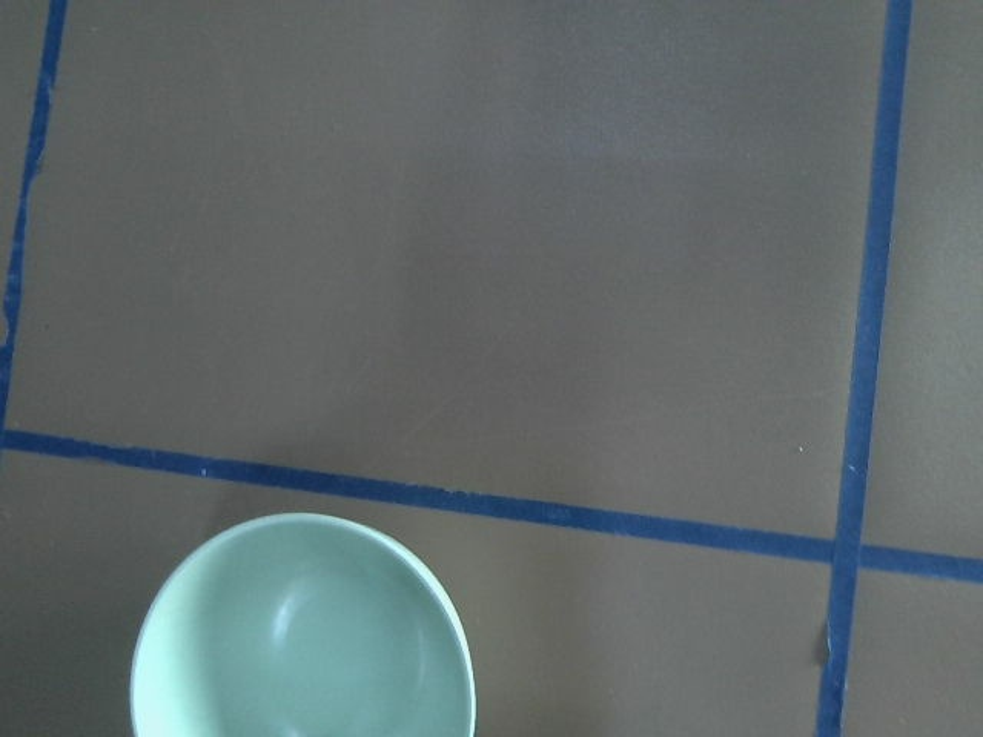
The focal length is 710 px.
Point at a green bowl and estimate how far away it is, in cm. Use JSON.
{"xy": [301, 625], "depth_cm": 31.9}
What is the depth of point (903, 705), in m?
0.293
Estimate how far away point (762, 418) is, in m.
0.306
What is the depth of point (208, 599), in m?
0.296
